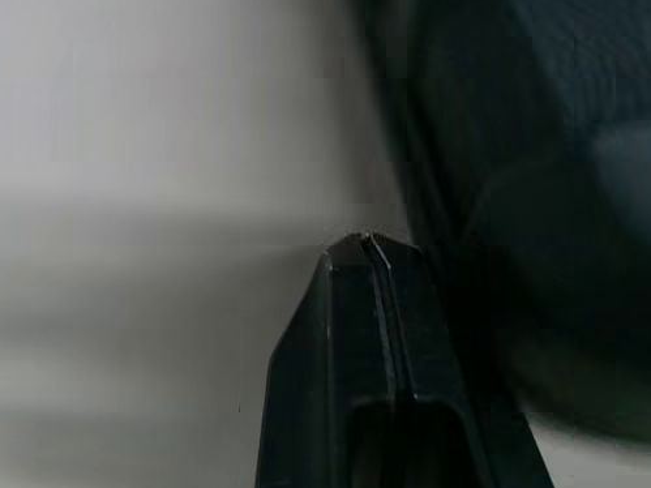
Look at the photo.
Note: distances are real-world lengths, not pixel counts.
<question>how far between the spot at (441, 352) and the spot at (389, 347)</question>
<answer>0.6 cm</answer>
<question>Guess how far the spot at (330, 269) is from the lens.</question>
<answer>7.2 cm</answer>
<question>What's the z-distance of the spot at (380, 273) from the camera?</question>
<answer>7.2 cm</answer>
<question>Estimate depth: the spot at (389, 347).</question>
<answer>6.1 cm</answer>
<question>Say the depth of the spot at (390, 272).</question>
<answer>7.2 cm</answer>
